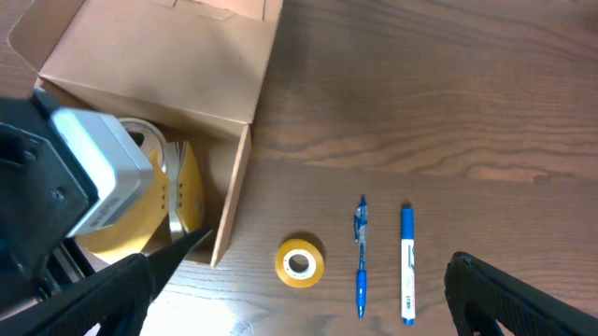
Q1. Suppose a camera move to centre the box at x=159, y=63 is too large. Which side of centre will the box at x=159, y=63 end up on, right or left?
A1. right

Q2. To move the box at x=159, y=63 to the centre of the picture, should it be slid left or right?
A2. right

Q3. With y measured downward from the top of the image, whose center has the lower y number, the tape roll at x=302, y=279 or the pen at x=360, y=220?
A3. the pen

